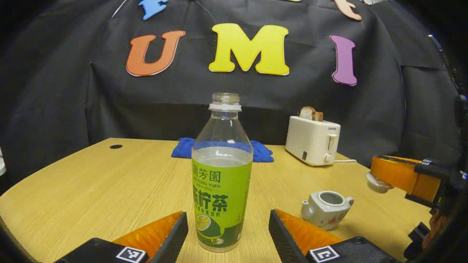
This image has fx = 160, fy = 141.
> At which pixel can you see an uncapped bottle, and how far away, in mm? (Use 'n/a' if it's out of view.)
x=221, y=185, 133 millimetres
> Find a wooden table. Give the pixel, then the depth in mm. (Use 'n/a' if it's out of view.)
x=103, y=191, 248 millimetres
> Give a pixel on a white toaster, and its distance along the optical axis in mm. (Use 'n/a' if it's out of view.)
x=312, y=139, 442 millimetres
